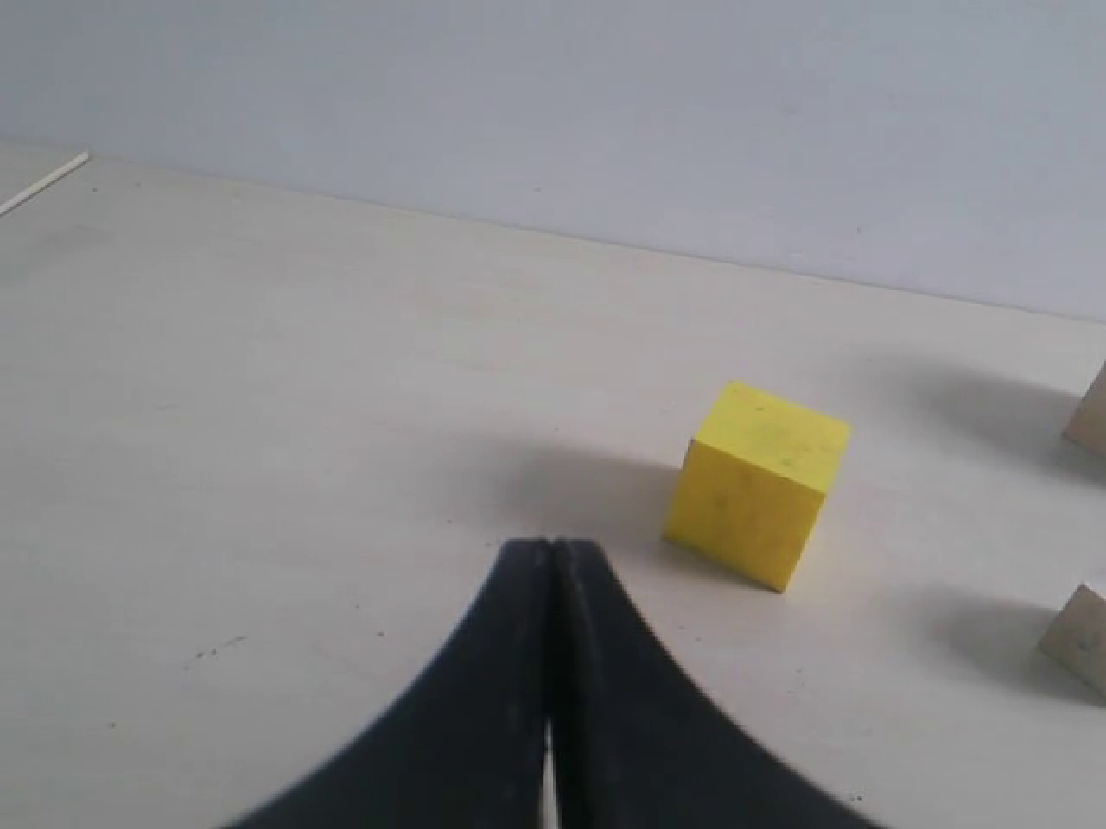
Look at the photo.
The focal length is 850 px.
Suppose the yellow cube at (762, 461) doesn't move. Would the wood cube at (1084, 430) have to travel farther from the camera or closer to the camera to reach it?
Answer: closer
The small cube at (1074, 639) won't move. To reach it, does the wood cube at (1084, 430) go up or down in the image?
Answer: down
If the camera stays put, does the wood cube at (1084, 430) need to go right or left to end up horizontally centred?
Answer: left
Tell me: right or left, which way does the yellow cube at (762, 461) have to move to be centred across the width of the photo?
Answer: left
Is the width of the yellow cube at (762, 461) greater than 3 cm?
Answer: yes
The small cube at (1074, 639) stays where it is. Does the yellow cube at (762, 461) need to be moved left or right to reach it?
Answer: right
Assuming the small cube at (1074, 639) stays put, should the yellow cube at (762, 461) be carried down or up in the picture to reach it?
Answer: down
